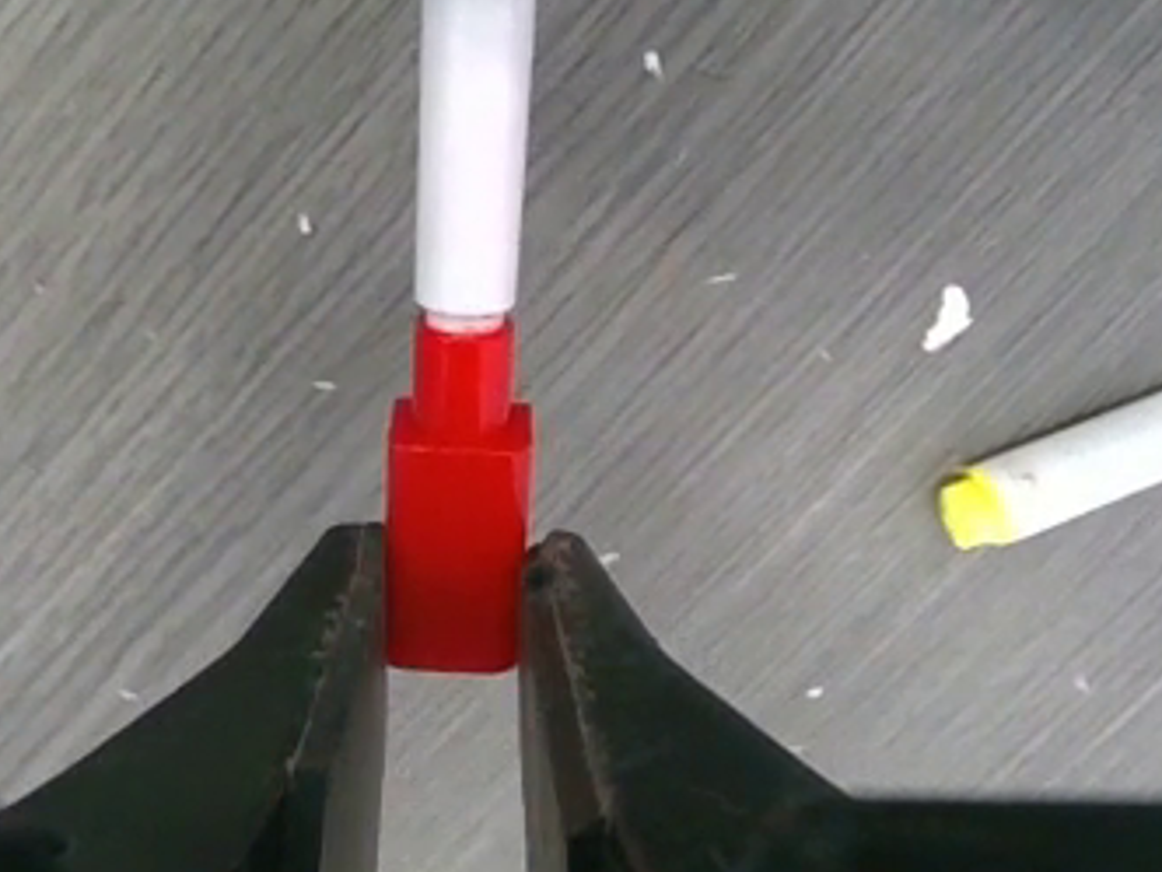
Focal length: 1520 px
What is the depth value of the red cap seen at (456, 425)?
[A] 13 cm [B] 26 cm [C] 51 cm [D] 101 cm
A

